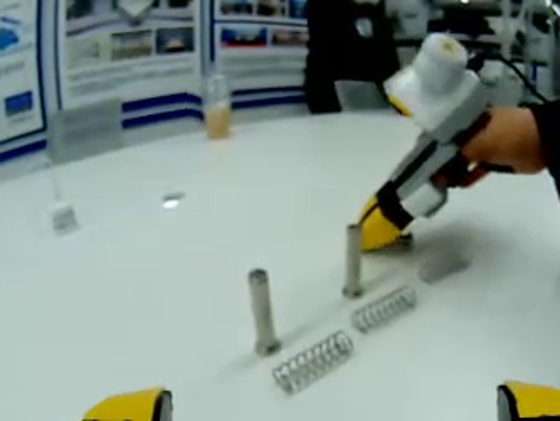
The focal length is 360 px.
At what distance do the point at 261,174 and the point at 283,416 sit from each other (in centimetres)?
46.6

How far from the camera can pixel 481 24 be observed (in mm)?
2018

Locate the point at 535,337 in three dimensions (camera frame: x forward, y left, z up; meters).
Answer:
(0.193, -0.179, -0.090)

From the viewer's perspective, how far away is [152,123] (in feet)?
7.051

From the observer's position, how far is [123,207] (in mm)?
496

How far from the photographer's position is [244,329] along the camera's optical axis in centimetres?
24.3

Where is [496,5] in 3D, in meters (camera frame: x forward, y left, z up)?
(2.185, -1.714, 1.736)

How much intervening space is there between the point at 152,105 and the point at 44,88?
0.723 m

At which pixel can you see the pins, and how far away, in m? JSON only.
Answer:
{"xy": [266, 310], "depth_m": 0.208}

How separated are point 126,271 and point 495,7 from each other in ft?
10.432

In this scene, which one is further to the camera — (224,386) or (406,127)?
(406,127)

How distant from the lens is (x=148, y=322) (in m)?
0.254

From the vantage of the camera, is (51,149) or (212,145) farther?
(51,149)

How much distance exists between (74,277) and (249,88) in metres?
2.366

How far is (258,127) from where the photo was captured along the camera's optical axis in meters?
1.114

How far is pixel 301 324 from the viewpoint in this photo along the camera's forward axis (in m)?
0.244

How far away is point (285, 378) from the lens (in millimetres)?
195

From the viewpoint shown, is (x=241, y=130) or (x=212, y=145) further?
(x=241, y=130)
